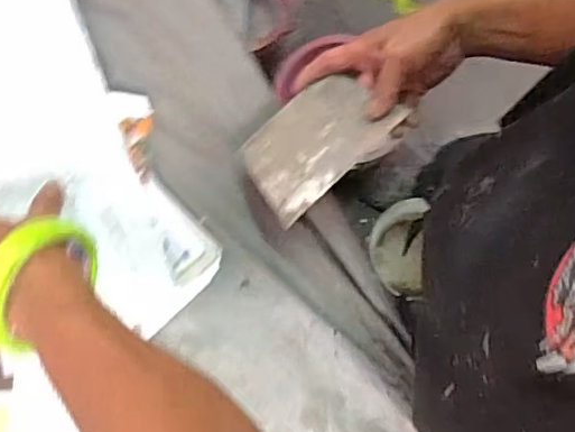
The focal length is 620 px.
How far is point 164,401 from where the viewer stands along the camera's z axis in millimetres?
339

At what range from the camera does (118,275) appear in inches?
21.61

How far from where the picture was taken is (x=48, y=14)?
583 millimetres

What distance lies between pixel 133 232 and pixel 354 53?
0.840 feet

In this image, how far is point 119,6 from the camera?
2.002 feet

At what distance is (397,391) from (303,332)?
4.44 inches

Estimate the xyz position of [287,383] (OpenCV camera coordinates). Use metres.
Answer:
(0.001, 0.152, 0.580)

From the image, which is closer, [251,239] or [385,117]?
[385,117]

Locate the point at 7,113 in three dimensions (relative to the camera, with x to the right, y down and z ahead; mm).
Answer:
(-242, -90, 550)

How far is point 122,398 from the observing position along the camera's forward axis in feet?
1.108

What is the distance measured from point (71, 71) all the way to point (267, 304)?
28.2 cm

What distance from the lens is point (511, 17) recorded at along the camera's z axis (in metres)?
0.503

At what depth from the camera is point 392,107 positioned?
1.790 feet

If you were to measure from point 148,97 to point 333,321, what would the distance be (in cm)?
28.2

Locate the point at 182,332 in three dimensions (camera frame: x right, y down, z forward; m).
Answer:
(-0.094, 0.104, 0.575)

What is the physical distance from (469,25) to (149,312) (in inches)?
14.50

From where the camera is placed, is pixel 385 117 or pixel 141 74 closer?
pixel 385 117

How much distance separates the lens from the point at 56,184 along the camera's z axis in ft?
1.789

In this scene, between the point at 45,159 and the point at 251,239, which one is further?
the point at 251,239

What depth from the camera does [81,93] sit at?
572 mm

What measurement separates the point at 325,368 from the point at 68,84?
352 millimetres
